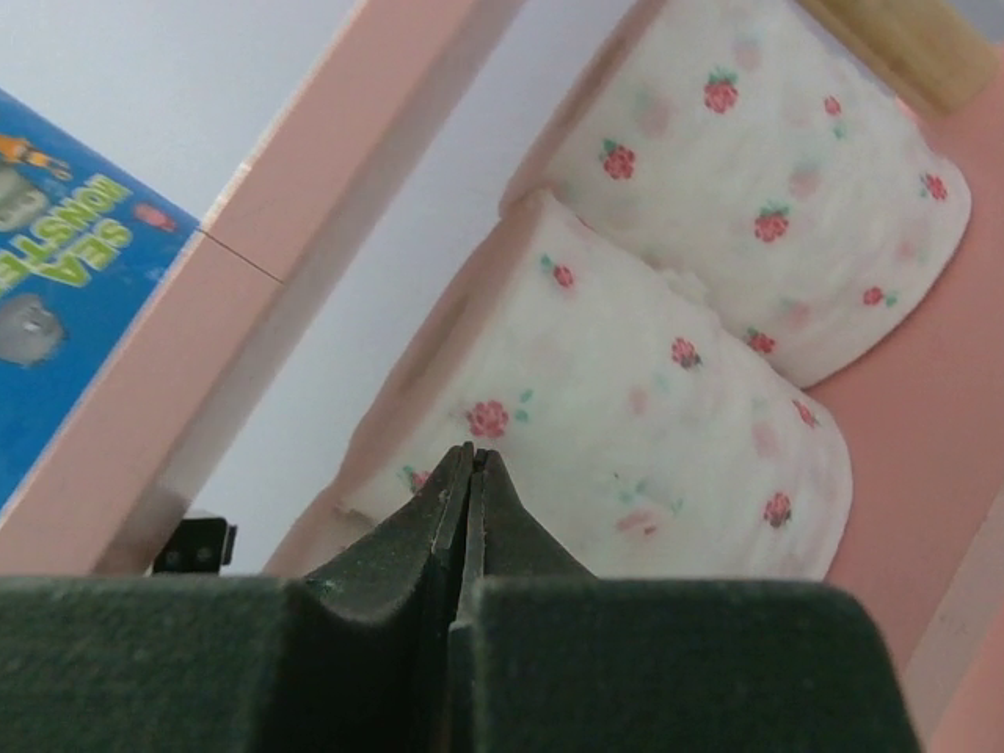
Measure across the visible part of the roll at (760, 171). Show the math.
True size ≈ 7.3 cm
Opposite edges: (697, 275), (833, 53)
Size in the image = √((833 − 697)² + (275 − 53)²) = 260 px
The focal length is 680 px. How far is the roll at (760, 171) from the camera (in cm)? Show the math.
Distance = focal length × true size ÷ size in the image = 680 × 7.3 ÷ 260 = 19.1 cm
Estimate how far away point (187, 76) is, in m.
0.484
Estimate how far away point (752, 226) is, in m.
0.197
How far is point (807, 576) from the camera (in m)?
0.181
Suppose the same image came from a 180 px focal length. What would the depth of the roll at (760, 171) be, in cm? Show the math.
Distance = focal length × true size ÷ size in the image = 180 × 7.3 ÷ 260 = 5.1 cm
